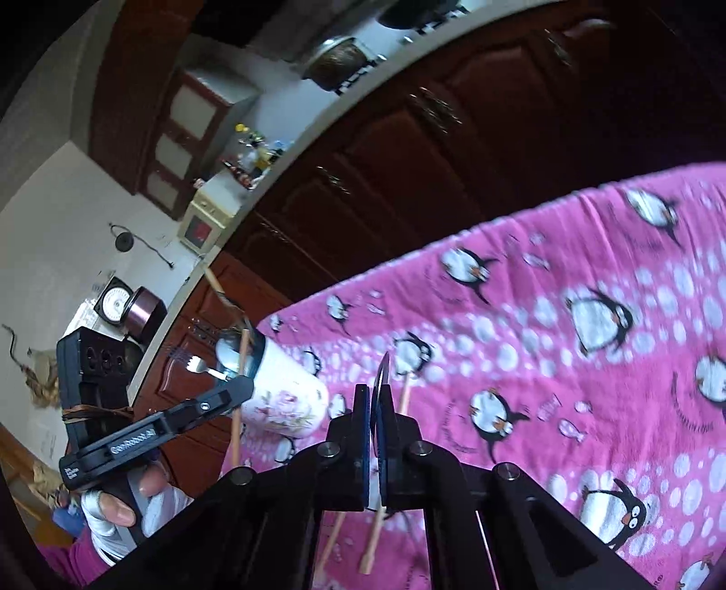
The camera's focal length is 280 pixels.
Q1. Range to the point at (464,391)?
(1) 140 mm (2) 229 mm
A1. (2)

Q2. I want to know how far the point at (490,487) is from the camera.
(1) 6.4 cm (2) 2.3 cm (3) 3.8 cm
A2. (1)

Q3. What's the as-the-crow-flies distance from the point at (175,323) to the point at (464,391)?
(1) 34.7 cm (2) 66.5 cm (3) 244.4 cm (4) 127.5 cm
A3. (4)

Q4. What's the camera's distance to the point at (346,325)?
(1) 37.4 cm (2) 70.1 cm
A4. (1)

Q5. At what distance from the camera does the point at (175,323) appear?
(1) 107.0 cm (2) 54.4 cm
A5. (1)

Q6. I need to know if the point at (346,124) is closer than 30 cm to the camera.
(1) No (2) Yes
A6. (1)

